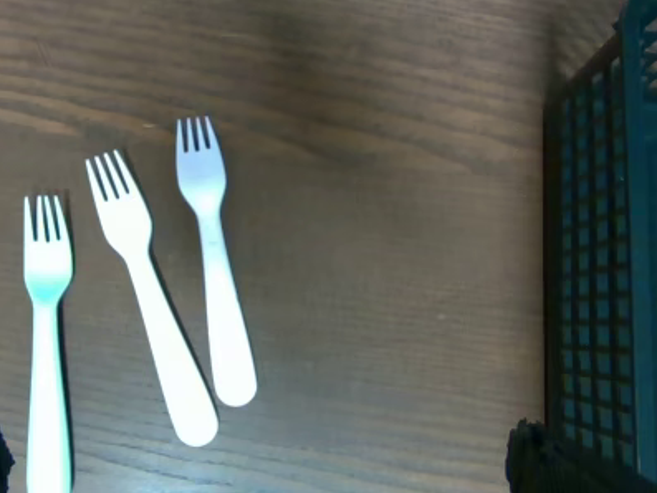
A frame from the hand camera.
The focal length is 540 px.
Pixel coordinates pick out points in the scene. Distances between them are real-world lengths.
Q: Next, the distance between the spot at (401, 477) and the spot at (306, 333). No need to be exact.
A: approximately 0.09m
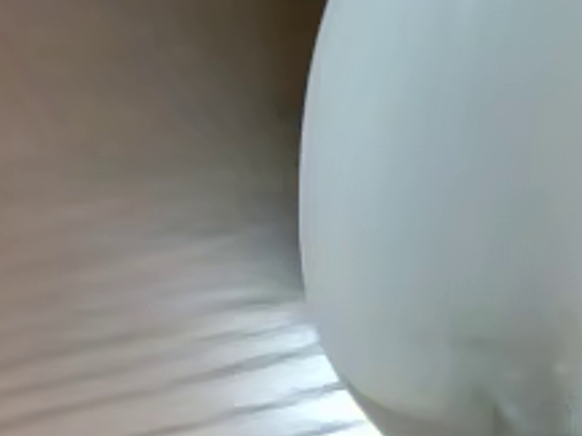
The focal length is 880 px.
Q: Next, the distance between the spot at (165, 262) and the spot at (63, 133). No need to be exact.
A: approximately 0.02m
